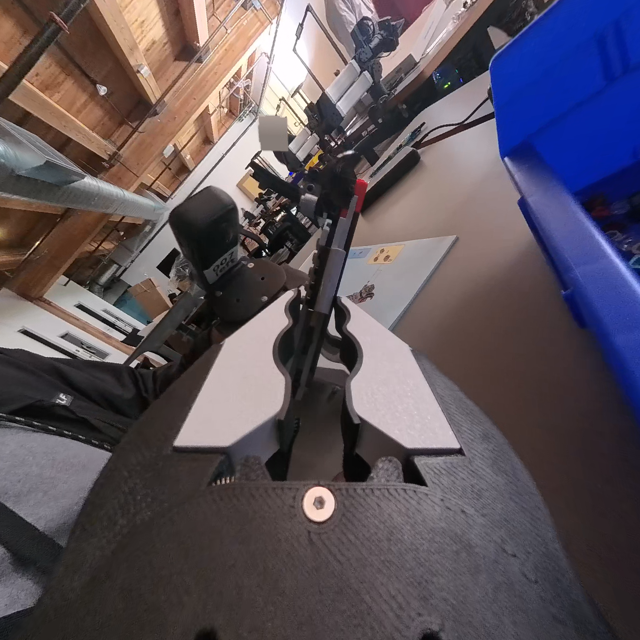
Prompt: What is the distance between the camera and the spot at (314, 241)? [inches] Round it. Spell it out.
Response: twenty-four inches

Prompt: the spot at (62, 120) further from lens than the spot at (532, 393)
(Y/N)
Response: Y

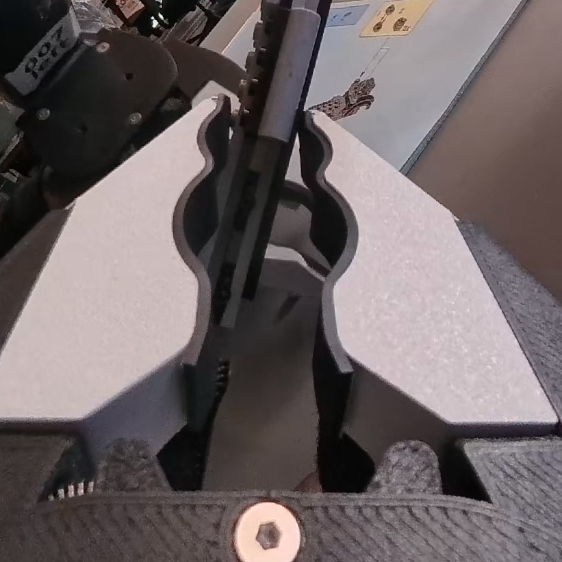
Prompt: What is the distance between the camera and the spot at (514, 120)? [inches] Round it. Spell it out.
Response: eight inches

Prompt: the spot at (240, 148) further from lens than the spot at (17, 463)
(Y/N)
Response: Y

